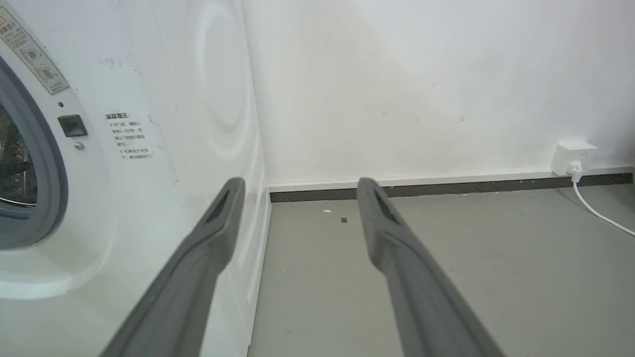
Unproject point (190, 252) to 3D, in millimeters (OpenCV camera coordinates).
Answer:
(-35, 20, 75)

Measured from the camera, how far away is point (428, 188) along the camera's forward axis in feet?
2.95

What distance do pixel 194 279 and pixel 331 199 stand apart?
0.85 meters

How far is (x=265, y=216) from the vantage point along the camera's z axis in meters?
0.79

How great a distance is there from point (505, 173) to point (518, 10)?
1.481ft

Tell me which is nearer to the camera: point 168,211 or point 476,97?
point 168,211

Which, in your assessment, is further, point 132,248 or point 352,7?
point 352,7

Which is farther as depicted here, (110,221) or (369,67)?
(369,67)

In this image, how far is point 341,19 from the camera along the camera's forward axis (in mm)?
661

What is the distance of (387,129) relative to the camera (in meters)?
0.80

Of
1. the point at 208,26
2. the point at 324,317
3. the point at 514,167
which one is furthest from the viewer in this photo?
the point at 514,167

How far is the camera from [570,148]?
2.735ft

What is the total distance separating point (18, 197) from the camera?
1.354ft

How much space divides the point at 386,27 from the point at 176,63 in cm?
55.7

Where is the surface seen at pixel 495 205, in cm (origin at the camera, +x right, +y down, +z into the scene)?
(52.4, 7.9, 87.0)

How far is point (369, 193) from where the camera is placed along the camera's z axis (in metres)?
0.10

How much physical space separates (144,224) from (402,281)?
0.31 metres

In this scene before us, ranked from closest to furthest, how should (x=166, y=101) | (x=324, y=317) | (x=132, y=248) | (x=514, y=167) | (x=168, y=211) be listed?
(x=166, y=101)
(x=168, y=211)
(x=132, y=248)
(x=324, y=317)
(x=514, y=167)

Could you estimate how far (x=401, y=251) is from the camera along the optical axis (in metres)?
0.08

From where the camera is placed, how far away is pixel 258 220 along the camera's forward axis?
2.230 feet

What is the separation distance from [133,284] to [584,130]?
1.15m

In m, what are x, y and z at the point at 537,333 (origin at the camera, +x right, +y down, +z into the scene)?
(0.418, 0.295, 0.558)

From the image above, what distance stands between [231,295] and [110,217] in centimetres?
20.9
